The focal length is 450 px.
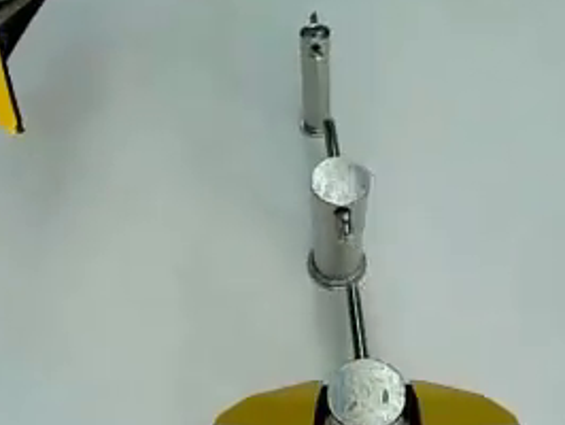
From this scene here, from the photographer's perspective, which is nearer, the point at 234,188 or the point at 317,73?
the point at 317,73

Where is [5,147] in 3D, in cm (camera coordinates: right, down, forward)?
(-18.7, -3.9, 25.6)

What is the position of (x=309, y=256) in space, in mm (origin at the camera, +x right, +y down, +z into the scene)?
(12, 19, 199)

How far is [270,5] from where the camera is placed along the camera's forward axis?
0.312 meters

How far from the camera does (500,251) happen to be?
0.193m

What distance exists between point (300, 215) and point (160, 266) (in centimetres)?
7.1

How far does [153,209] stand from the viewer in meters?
0.221

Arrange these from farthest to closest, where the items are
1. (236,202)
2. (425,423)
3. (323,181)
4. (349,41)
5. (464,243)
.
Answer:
1. (349,41)
2. (236,202)
3. (464,243)
4. (323,181)
5. (425,423)

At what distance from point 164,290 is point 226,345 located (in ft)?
0.127

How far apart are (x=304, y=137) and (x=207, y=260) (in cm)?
8.5

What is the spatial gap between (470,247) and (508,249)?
20 millimetres

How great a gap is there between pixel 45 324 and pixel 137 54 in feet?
0.633

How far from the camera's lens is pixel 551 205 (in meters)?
0.203

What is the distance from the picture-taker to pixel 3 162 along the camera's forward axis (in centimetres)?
25.0

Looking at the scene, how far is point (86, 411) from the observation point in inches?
6.64

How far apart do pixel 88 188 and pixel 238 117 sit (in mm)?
94

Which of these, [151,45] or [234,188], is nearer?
[234,188]

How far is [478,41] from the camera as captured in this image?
0.277 metres

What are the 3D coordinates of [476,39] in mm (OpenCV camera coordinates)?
(135, -122, 278)

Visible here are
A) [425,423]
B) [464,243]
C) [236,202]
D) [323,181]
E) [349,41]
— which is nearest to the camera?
[425,423]

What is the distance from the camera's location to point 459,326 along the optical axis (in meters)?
0.176

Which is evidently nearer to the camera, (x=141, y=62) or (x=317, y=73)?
(x=317, y=73)

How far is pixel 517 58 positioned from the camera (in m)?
0.266
